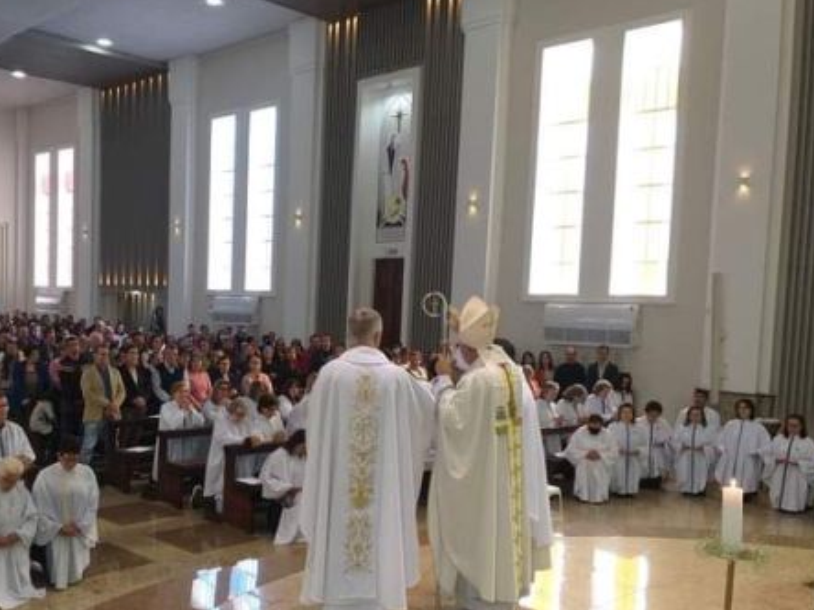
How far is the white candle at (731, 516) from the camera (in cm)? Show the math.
Endpoints: (733, 481), (733, 551)
Real size ~ 27.1 cm
Size in pixels = 551 - 481 = 70 px
Focal length ~ 870 px
Depth = focal length * real size / size in pixels = 870 * 27.1 / 70 = 336.8 cm
